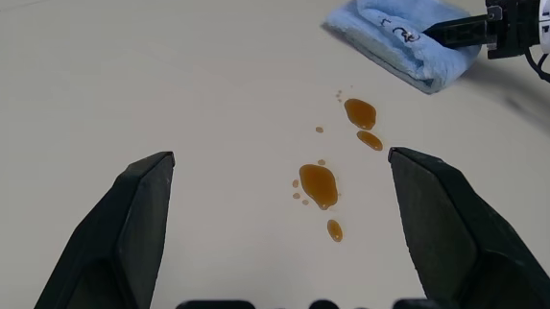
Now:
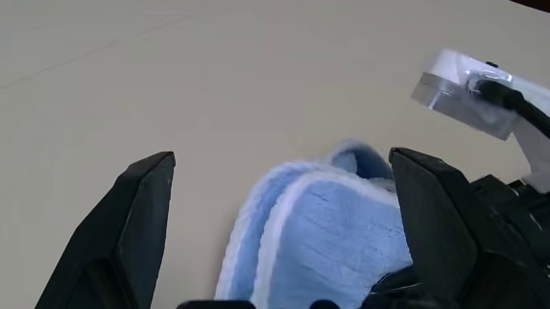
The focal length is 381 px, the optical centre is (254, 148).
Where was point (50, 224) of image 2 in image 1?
[21, 157]
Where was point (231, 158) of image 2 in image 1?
[203, 115]
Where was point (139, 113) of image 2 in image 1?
[117, 64]
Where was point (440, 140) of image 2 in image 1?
[400, 118]
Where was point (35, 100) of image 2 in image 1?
[13, 40]
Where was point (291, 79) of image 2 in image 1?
[269, 47]
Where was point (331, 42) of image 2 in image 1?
[312, 17]
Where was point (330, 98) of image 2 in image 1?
[304, 69]
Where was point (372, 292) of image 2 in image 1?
hidden
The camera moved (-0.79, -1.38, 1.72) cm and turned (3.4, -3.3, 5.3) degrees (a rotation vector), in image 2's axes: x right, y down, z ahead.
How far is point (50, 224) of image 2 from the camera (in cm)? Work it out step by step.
Same point in image 1: (21, 157)
Lens distortion: small
With the camera's turn undone = (21, 157) rotated by (-3.4, 3.3, -5.3) degrees = (52, 199)
Shift in y = 199 − 224 = -25 px
Pixels from centre = 199 − 148 = 51 px
Depth = (focal length × move down − pixels from centre × move ahead) / shift = (381 × (-1.38) − 51 × 1.72) / (-25) = (-525.78 − 87.72) / (-25) = -613.5 / (-25) = 24.5 cm
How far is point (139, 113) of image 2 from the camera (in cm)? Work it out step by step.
Same point in image 1: (117, 64)
Lens distortion: small
With the camera's turn undone = (117, 64) rotated by (-3.4, 3.3, -5.3) degrees = (137, 100)
Shift in y = 100 − 113 = -13 px
Pixels from centre = 100 − 148 = -48 px
Depth = (focal length × move down − pixels from centre × move ahead) / shift = (381 × (-1.38) − (-48) × 1.72) / (-13) = (-525.78 − (-82.56)) / (-13) = -443.22 / (-13) = 34.1 cm
